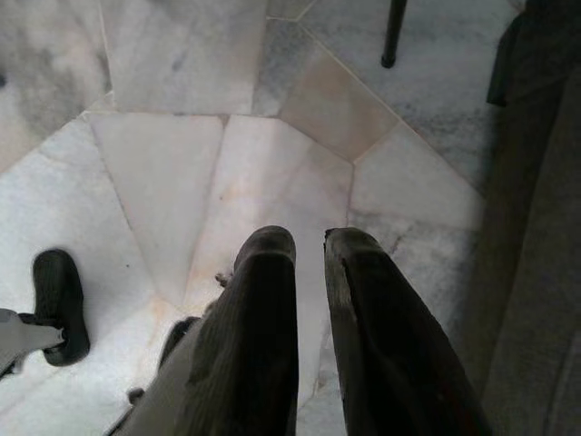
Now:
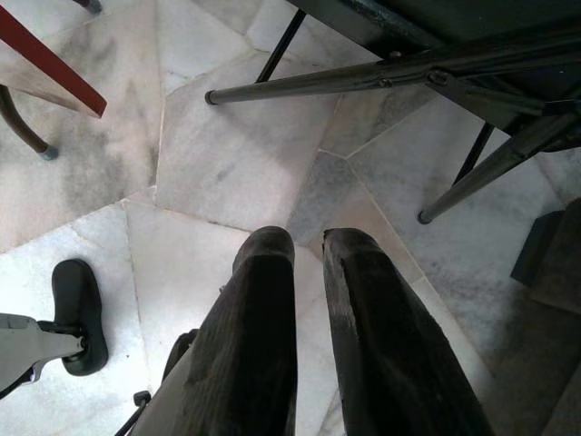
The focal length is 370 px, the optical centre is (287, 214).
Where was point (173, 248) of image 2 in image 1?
[146, 148]
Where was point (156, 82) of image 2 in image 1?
out of view
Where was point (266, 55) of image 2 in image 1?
out of view
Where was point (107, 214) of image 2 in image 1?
[72, 130]
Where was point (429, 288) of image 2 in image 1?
[409, 131]
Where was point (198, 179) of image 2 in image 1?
[153, 74]
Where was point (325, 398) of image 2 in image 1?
hidden
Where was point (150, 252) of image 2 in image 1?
[124, 157]
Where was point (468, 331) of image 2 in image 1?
[457, 164]
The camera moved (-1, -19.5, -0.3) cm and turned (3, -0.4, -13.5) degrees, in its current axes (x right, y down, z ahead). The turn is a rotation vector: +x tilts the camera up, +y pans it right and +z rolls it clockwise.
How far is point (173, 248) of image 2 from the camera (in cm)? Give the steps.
Same point in image 1: (146, 148)
Lens distortion: small
Without the rotation = (146, 148) rotated by (-3, 0.4, 13.5) degrees = (167, 137)
Disparity in y = 137 - 248 = -111 px
Pixels from centre = 137 - 214 = -77 px
Depth = (focal length × move down - pixels from centre × move ahead) / disparity = (370 × (-19.5) - (-77) × (-0.3)) / (-111) = (-7215 - 23.1) / (-111) = -7238.1 / (-111) = 65.2 cm
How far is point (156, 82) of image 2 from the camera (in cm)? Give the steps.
Same point in image 1: out of view, so can't triangulate
Depth ≈ 66.4 cm
